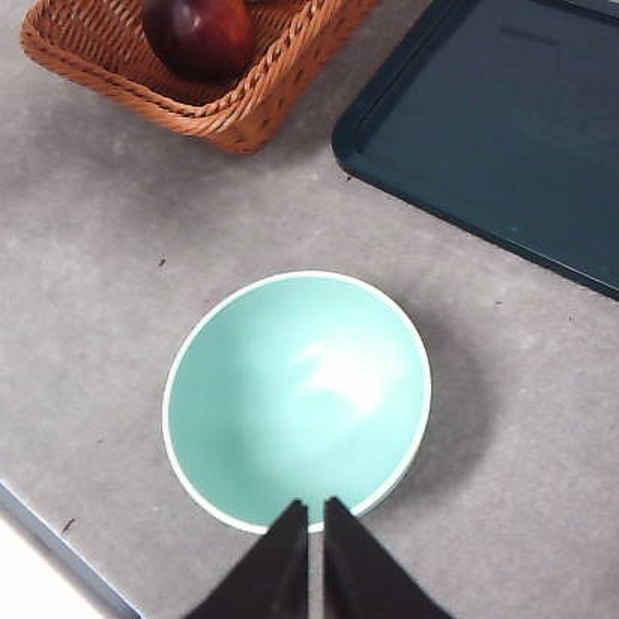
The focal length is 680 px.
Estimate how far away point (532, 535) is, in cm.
29.6
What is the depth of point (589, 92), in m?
0.373
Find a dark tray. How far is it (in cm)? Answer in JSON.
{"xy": [586, 150], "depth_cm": 35.9}
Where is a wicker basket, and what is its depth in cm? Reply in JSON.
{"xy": [257, 93], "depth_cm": 36.0}
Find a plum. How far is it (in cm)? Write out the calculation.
Pixel: (199, 33)
Opposite edges: (149, 42), (254, 42)
Size in the image = 254 - 149 = 105 px
Real size ~ 6.3 cm
Depth = focal length * real size / size in the image = 680 * 6.3 / 105 = 40.8 cm
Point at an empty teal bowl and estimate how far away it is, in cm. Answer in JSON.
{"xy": [298, 394], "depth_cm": 35.0}
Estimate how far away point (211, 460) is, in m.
0.317
